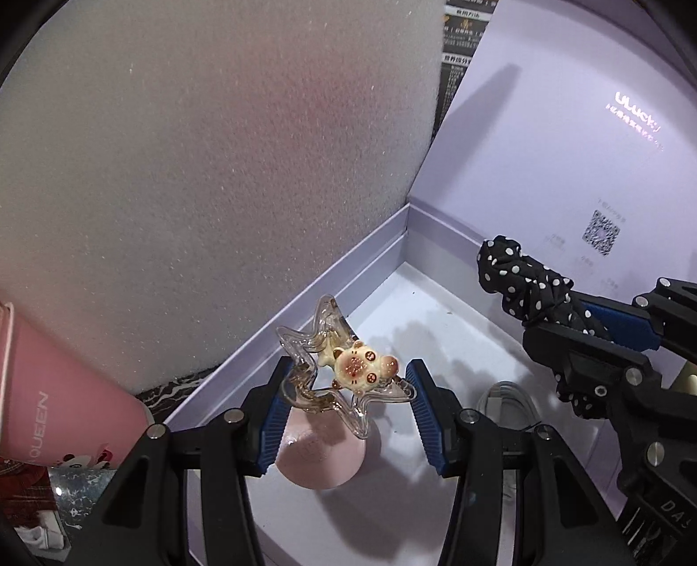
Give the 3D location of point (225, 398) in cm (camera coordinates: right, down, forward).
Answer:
(-6.5, 6.0, 12.2)

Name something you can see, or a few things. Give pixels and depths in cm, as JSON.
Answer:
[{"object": "star clip", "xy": [337, 370], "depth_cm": 9.0}]

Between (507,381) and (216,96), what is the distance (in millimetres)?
209

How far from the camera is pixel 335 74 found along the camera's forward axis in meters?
0.083

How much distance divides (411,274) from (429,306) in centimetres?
2.9

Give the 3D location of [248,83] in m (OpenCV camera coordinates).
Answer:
(-0.035, -0.070, 0.071)

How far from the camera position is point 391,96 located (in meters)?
0.102

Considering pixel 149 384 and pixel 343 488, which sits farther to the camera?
pixel 149 384

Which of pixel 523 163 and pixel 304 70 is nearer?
pixel 304 70

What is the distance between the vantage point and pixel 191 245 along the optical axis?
10.5 centimetres

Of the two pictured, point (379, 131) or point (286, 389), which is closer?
point (286, 389)

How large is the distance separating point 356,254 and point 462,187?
7.3cm

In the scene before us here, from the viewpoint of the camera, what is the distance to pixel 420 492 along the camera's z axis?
115 millimetres

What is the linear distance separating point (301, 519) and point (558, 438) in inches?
5.49

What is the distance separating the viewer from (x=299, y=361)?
10.2 cm

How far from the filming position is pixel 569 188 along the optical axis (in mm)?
101

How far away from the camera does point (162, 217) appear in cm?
8.9

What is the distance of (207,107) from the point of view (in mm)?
70
